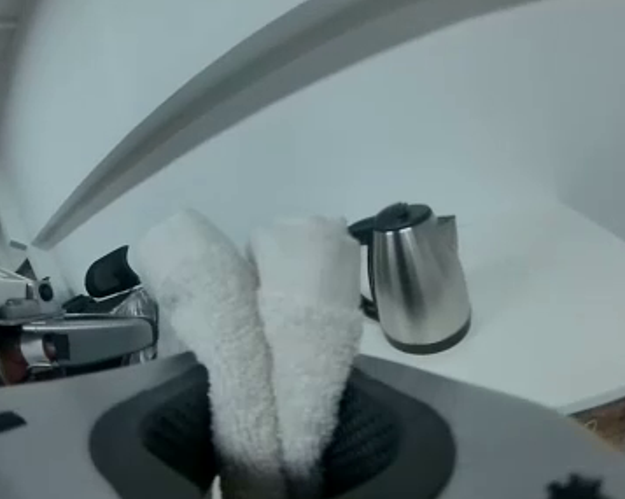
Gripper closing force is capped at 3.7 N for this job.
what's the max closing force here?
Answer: 3.7 N
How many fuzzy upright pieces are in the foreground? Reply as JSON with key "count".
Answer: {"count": 2}
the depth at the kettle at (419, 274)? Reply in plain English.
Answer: 36.4 cm, roughly.
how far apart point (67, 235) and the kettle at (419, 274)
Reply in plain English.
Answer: About 270.6 cm, straight-line.
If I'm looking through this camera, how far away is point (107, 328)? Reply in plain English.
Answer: It's 16.7 cm away.
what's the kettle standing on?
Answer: A white tabletop
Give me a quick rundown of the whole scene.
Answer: A brushed metal kettle with a black lid, handle and base stands on a white surface against a pale wall. Two fuzzy white finger-like pieces stick up in the foreground from a grey and black mount. Some grey and black equipment is partly visible at the left edge.
